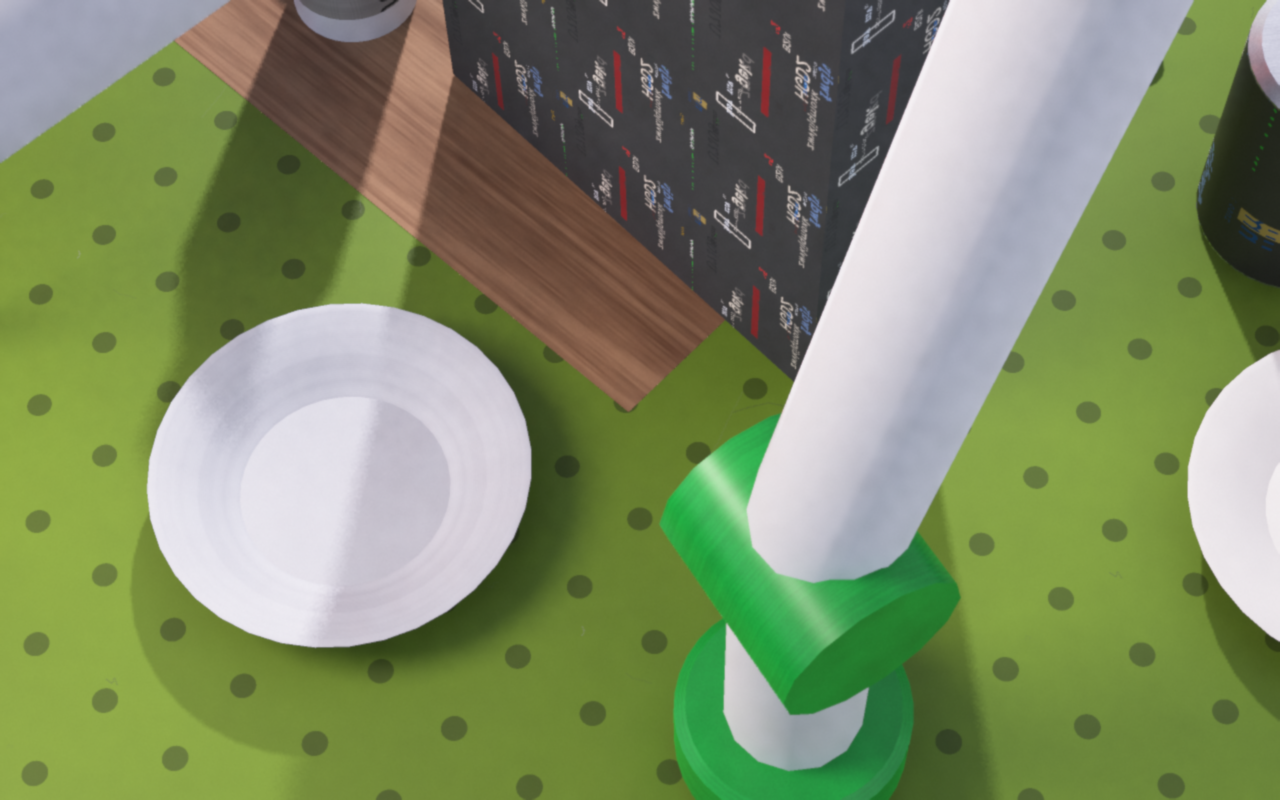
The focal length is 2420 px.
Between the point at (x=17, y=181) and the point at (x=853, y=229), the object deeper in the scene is the point at (x=17, y=181).
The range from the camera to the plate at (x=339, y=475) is 90.6 cm.
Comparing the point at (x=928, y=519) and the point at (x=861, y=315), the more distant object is the point at (x=928, y=519).
